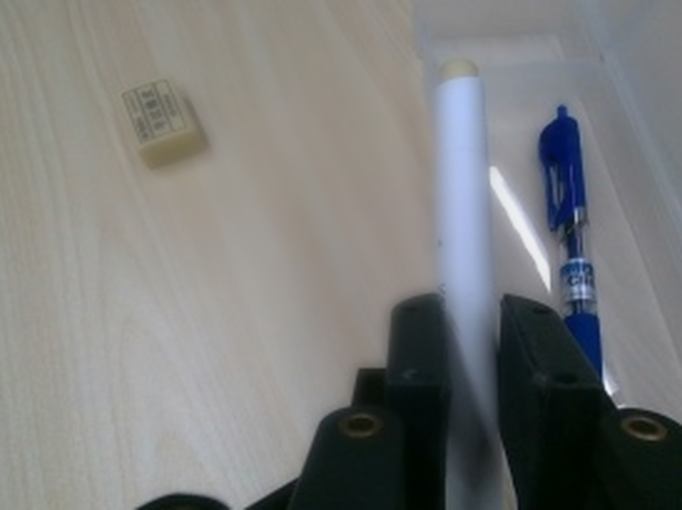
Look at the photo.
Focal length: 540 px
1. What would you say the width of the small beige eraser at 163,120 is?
Roughly 0.9 inches.
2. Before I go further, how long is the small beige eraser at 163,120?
Roughly 1.3 inches.
